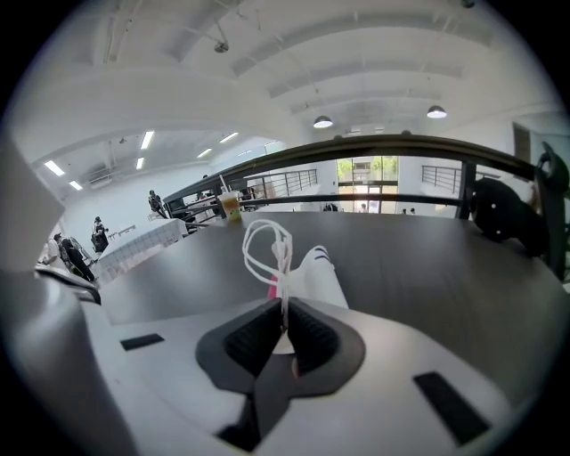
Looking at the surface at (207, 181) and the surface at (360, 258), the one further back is the surface at (207, 181).
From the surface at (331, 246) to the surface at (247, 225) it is 0.343 m.
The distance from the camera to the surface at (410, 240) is 0.242 m.
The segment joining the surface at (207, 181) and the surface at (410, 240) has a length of 1.187 m.
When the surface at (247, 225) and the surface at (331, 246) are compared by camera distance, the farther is the surface at (247, 225).
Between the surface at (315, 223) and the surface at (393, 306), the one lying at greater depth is the surface at (315, 223).
